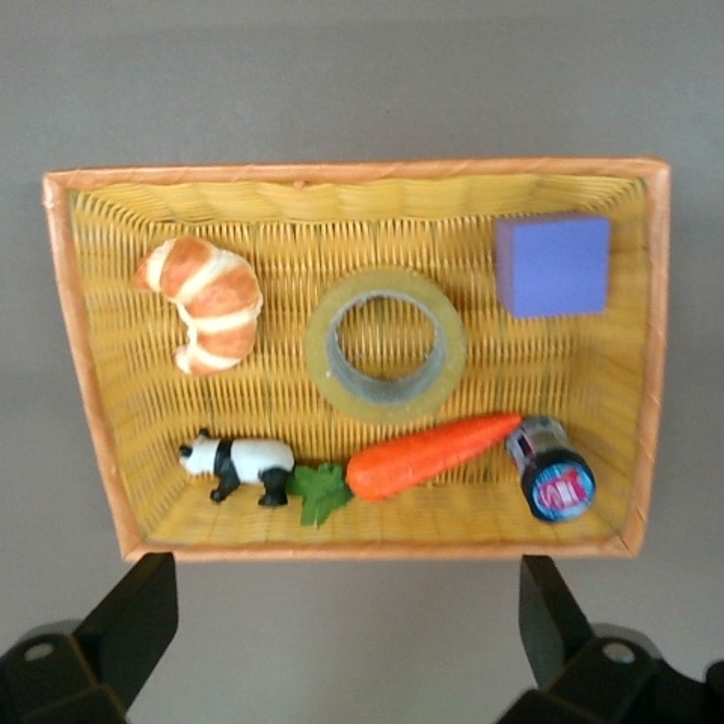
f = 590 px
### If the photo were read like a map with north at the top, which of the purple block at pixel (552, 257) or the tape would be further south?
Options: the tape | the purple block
the tape

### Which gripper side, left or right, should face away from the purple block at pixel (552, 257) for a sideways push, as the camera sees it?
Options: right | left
left

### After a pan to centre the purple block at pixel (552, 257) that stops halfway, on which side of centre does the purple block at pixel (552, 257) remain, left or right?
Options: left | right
right

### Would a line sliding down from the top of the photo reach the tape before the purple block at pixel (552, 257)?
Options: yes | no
no

